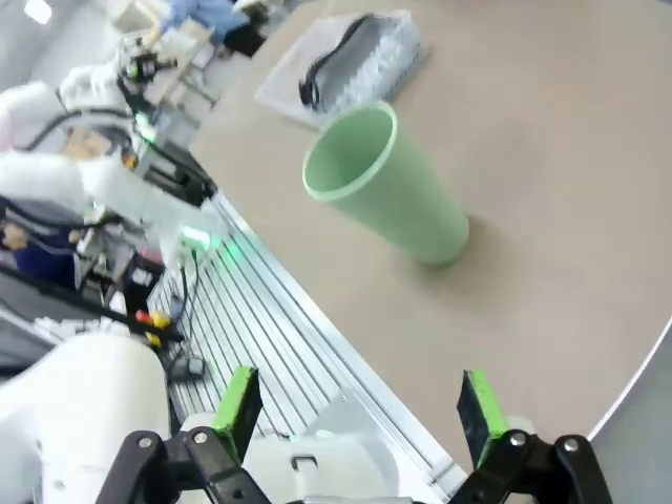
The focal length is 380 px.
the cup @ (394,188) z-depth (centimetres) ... 27
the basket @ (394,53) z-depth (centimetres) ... 48
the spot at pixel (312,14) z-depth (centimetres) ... 95
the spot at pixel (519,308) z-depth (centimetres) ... 30
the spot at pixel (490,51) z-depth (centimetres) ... 41
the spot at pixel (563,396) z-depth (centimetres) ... 24
